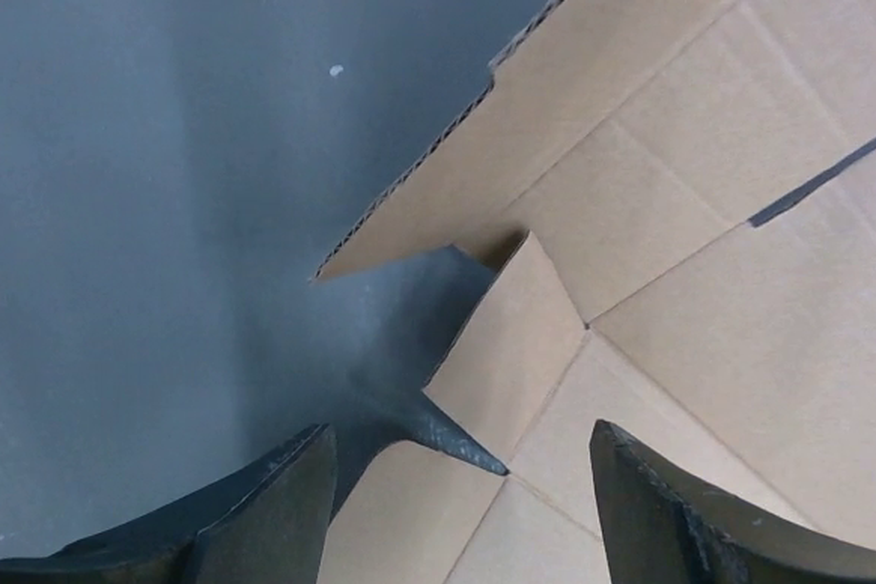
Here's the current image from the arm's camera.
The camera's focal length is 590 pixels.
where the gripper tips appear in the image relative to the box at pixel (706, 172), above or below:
Below
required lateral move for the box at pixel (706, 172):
Right
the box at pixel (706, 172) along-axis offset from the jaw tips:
0.052 m
